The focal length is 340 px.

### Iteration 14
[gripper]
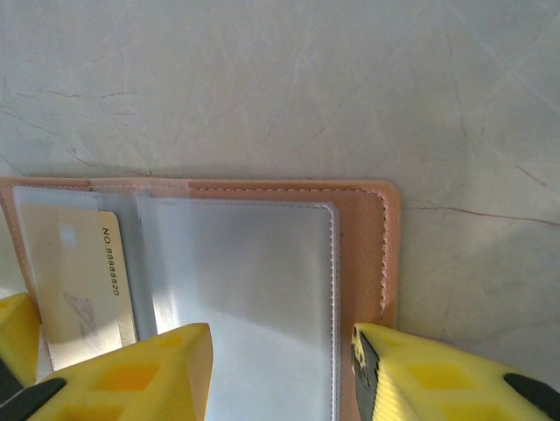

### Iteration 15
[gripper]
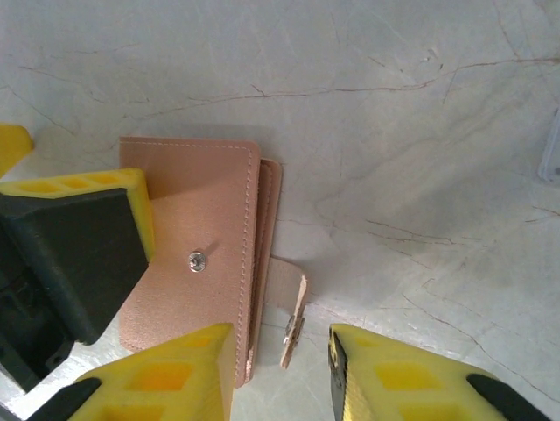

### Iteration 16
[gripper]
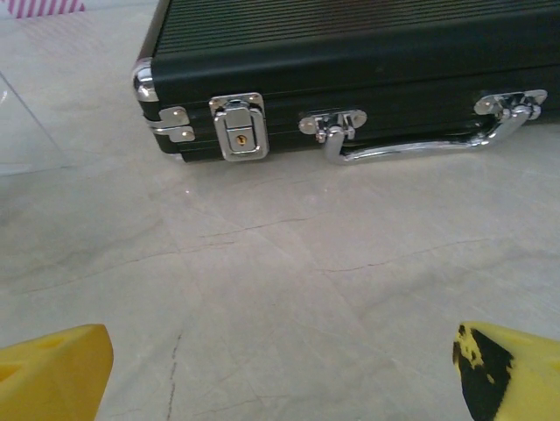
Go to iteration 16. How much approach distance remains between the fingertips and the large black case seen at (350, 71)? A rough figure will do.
11 cm
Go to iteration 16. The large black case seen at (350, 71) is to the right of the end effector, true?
yes
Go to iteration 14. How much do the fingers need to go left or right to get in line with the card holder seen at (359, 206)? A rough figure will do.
2 cm to the right
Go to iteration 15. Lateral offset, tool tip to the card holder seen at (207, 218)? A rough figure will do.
3 cm to the left
